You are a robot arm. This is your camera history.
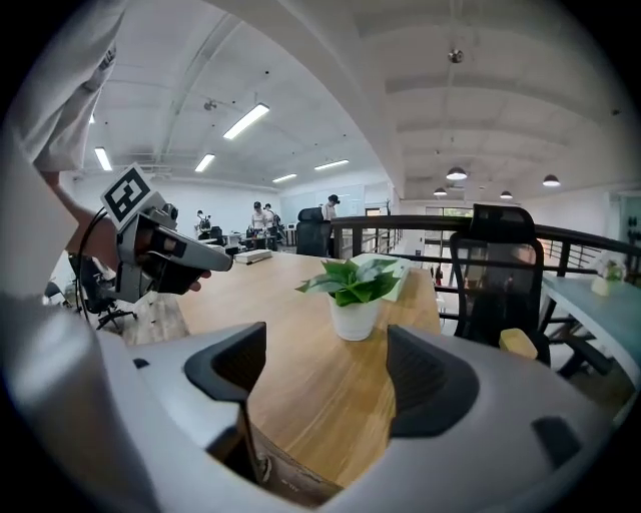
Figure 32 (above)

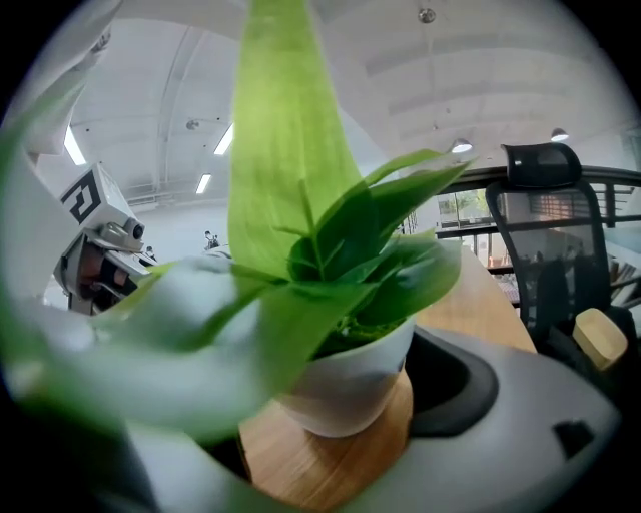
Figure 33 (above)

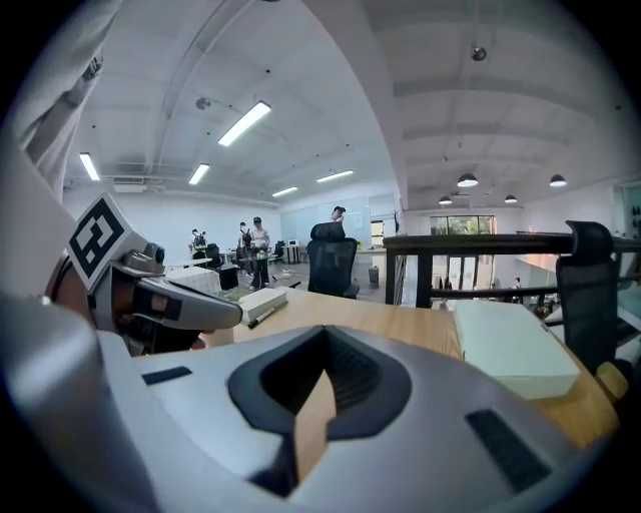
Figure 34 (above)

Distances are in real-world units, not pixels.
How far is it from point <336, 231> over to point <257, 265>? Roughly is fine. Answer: I get 2.4 metres.
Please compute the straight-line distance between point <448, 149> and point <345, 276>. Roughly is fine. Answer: Estimated: 4.7 metres.
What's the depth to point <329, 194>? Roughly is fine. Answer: Its depth is about 5.4 metres.
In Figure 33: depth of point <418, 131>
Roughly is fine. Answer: Roughly 3.3 metres.
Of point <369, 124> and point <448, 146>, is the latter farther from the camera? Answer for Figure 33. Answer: Yep.
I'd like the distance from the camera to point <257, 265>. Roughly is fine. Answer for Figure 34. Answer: That's 3.2 metres.
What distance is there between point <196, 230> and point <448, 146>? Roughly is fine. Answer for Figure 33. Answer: Roughly 9.1 metres.
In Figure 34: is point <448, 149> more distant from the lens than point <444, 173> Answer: Nope.
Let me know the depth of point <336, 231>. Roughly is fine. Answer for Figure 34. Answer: Estimated at 1.4 metres.
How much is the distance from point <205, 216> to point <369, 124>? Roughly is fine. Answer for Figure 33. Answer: That's roughly 5.5 metres.
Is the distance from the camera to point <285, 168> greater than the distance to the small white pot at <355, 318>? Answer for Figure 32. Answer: Yep.
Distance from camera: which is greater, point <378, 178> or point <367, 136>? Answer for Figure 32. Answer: It would be point <378, 178>.
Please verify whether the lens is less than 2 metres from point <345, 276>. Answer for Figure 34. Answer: Yep.
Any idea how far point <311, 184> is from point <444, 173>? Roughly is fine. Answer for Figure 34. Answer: I'd say 4.9 metres.
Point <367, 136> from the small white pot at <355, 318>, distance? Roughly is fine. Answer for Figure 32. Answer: Just about 2.3 metres.
